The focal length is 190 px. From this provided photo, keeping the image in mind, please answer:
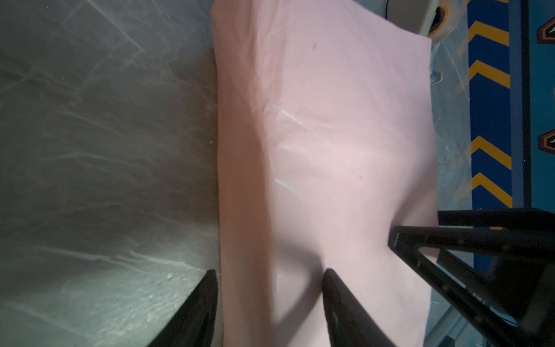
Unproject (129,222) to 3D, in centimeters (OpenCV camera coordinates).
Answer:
(-8.5, 2.9, 11.8)

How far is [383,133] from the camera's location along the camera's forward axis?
10.6cm

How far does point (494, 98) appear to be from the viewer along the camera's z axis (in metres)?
0.44

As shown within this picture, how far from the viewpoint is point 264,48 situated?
0.07 meters

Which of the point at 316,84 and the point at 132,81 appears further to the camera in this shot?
the point at 132,81

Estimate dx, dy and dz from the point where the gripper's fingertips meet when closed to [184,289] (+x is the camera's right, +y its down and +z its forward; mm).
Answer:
(-58, 26, 40)

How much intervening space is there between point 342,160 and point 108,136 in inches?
5.14

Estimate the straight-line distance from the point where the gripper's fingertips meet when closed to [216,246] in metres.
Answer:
0.06

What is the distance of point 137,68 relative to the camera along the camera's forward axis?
0.12 metres

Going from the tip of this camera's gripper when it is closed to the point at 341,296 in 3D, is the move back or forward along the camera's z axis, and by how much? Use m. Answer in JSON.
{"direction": "back", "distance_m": 0.020}

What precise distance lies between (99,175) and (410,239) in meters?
0.18

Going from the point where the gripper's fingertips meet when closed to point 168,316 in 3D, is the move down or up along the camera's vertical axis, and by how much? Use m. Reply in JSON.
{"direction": "down", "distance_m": 0.040}

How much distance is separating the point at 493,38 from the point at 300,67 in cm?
64.4

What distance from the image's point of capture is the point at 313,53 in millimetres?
81

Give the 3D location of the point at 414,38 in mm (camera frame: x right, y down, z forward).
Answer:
(91, -78, 123)

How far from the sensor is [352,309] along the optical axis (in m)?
0.07

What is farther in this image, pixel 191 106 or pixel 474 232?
pixel 191 106

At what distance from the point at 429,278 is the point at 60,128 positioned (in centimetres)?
21.7

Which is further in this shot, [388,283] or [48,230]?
[388,283]

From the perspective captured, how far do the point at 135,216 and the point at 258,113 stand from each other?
0.10 m

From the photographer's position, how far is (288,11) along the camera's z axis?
0.08 metres

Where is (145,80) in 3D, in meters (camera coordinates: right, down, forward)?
(-0.078, -0.052, 0.122)

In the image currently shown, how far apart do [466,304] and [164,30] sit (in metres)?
0.23

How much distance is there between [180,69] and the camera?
0.13m

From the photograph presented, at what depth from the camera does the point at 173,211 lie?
13.0 cm
